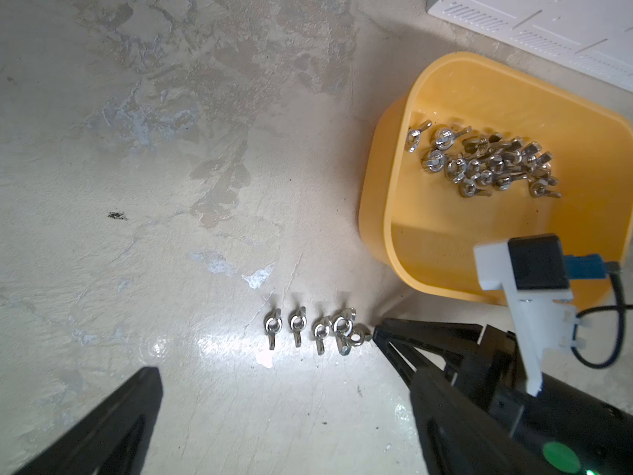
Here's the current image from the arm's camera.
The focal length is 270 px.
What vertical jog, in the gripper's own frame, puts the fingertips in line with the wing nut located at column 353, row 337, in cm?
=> down: 11.4 centimeters
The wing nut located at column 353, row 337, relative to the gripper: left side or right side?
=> right
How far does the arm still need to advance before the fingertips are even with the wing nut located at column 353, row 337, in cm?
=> 12.4 centimeters
